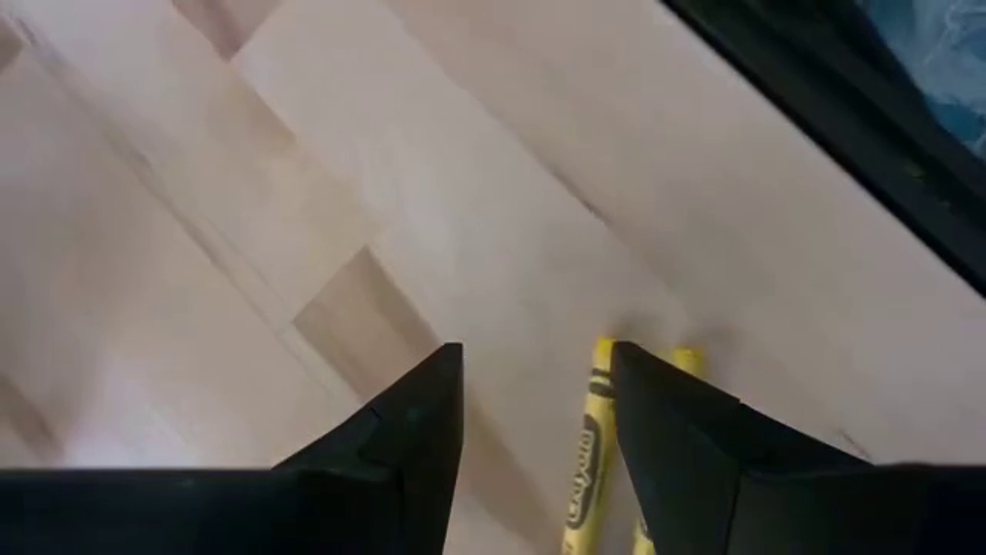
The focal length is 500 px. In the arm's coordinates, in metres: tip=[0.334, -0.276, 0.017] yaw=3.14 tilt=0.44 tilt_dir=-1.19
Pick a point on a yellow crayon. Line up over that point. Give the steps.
Yellow crayon: pixel (587, 461)
Where the gripper would land: (550, 358)
Error right in the picture: about 0.010 m
Error up in the picture: about -0.025 m
Picture right, in the arm's axes = (cos(yaw), sin(yaw)) = (cos(3.14), sin(3.14)) = (-1.000, 0.002)
Picture up, in the arm's axes = (-sin(yaw), cos(yaw)) = (-0.002, -1.000)
Move = error right * picture right + error up * picture up = 0.010 * (-1.000, 0.002) + (-0.025) * (-0.002, -1.000) = (-0.010, 0.025) m
Target = tip + move = (0.334, -0.276) + (-0.010, 0.025) = (0.324, -0.251) m
Distance to move = sqrt((-0.010)^2 + 0.025^2) = 0.027 m
Lined up before the move (within 0.02 m)? 0.027 >= 0.02, so no
